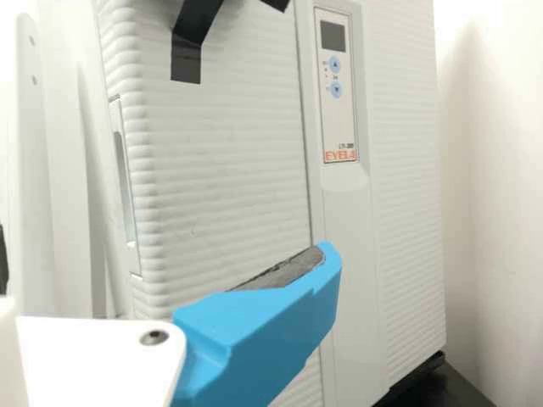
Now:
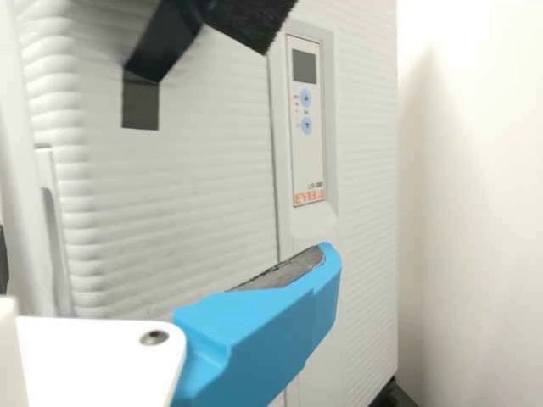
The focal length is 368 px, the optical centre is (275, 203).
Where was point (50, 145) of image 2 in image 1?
[119, 95]
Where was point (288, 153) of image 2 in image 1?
[317, 113]
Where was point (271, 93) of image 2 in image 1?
[300, 58]
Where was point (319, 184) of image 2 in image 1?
[350, 145]
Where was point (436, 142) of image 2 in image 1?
[481, 114]
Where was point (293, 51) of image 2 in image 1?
[322, 22]
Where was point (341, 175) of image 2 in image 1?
[373, 139]
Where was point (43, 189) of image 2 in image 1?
[115, 133]
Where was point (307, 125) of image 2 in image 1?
[336, 89]
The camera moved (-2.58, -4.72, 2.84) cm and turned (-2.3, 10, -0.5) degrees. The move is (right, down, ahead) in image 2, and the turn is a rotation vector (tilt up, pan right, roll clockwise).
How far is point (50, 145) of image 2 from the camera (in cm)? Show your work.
Same point in image 1: (119, 95)
Lens distortion: small
Corrected for the turn = (119, 95) rotated by (2.3, -10, 0.5) degrees = (35, 65)
Shift in y = 65 - 145 = -80 px
Pixels from centre = 65 - 203 = -138 px
Depth = (focal length * move down - pixels from centre * move ahead) / shift = (368 * (-4.72) - (-138) * 2.84) / (-80) = (-1736.96 - (-391.92)) / (-80) = -1345.04 / (-80) = 16.8 cm
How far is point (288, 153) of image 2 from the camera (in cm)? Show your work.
Same point in image 1: (317, 113)
Lens distortion: small
Corrected for the turn = (317, 113) rotated by (2.3, -10, 0.5) degrees = (254, 98)
Shift in y = 98 - 153 = -55 px
Pixels from centre = 98 - 203 = -105 px
Depth = (focal length * move down - pixels from centre * move ahead) / shift = (368 * (-4.72) - (-105) * 2.84) / (-55) = (-1736.96 - (-298.2)) / (-55) = -1438.76 / (-55) = 26.2 cm
